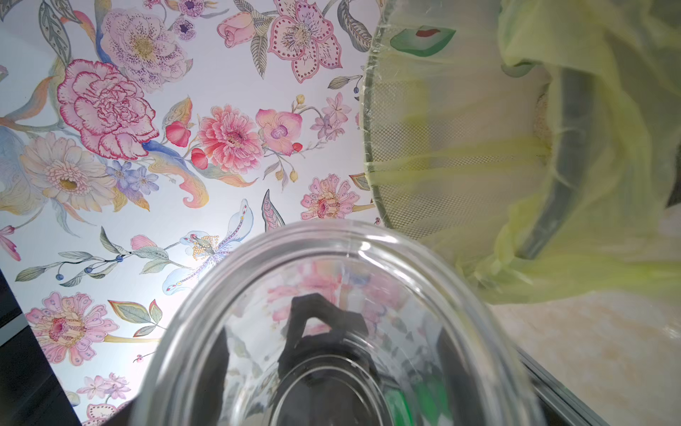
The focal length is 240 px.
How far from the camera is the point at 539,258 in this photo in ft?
0.383

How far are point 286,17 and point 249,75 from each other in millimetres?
128

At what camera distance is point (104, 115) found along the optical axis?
17.56 inches

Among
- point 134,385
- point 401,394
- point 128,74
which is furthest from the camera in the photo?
point 134,385

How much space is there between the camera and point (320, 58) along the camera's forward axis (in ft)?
1.657

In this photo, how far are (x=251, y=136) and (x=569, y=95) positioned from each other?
0.508m

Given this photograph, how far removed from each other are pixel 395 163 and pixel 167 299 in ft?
1.917

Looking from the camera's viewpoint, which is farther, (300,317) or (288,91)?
(288,91)

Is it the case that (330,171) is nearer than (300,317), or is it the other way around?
(300,317)

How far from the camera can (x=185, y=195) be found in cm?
51.0

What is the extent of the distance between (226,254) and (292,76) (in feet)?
1.312

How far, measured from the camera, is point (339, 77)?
522 millimetres

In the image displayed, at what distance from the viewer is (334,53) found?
0.508 m

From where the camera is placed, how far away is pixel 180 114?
0.474m

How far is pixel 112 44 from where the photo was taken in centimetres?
42.6

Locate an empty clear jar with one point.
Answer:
[331, 294]

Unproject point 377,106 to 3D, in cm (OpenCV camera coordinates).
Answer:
(5.3, -10.6, 27.7)

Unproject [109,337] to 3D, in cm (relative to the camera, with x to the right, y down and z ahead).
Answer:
(-50.7, 28.2, 53.9)
